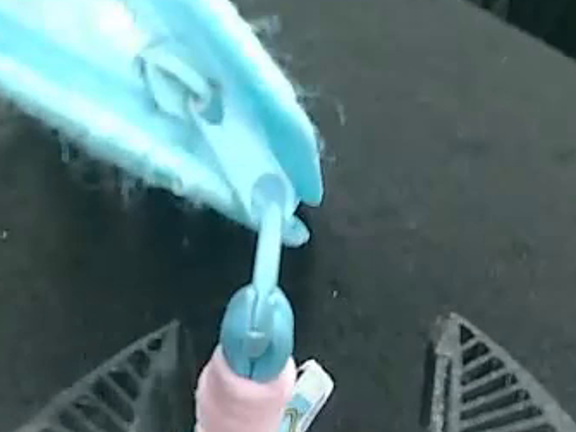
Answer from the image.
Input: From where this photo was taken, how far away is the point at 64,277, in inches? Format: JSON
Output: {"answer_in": 9}
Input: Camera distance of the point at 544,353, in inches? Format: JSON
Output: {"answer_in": 11}
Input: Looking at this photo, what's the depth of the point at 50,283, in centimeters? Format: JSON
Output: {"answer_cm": 23}
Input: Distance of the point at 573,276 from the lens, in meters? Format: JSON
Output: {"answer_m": 0.30}
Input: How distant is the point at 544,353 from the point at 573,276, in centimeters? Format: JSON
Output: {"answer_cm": 4}
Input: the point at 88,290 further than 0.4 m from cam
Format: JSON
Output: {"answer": false}
